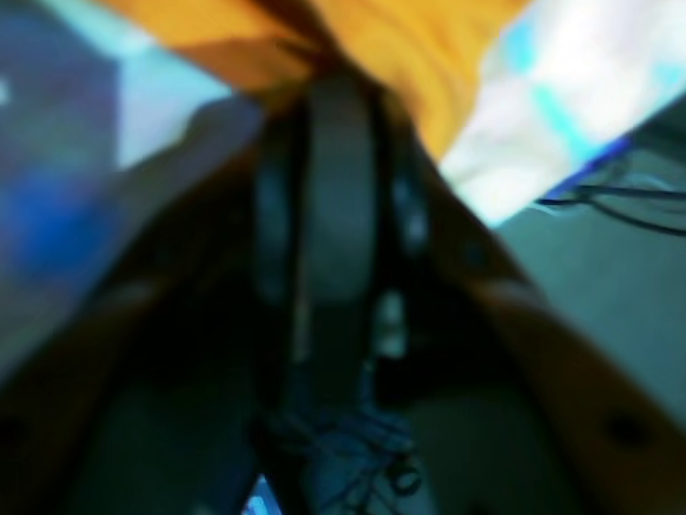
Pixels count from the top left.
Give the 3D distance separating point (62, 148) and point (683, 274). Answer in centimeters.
Best guess: 137.2 cm.

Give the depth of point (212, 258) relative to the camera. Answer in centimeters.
Somewhere near 8.7 cm.

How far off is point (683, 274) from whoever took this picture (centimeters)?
Depth: 132.3 cm.

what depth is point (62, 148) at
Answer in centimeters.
Point (62, 148) sits about 10.4 cm away.

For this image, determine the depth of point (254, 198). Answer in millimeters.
It's 95 mm away.

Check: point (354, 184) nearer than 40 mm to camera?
No.

